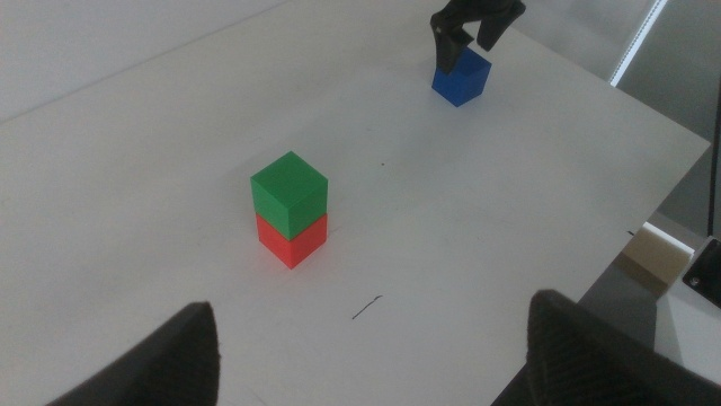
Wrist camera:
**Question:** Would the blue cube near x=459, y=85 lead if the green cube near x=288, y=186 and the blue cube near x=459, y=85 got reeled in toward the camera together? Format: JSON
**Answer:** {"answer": "no"}

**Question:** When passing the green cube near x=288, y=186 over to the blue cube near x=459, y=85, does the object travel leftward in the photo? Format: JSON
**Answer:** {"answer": "no"}

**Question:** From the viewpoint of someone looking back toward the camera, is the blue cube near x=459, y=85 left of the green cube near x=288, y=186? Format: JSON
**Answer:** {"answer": "yes"}

